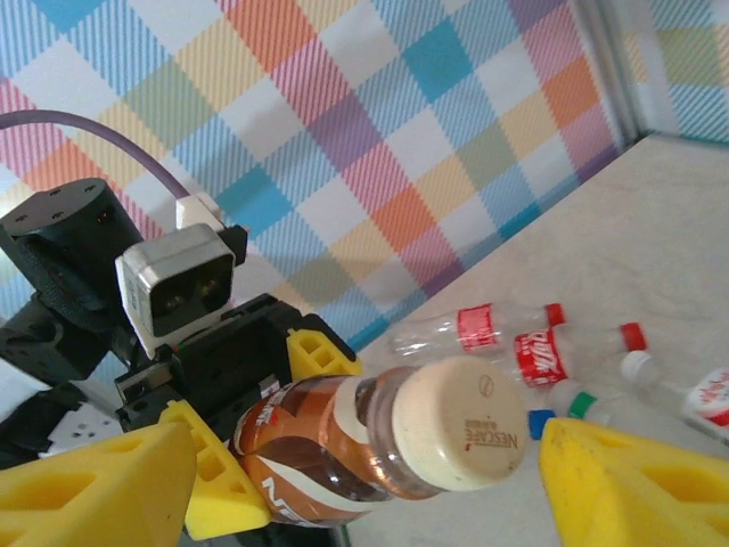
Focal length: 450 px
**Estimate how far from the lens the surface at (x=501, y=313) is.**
57.4 centimeters

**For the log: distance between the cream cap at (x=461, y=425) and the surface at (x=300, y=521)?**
9.8 centimeters

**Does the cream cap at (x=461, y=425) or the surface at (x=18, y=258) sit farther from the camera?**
the surface at (x=18, y=258)

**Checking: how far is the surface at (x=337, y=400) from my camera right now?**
14.7 centimeters

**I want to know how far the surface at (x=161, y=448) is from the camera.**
8.0 centimeters

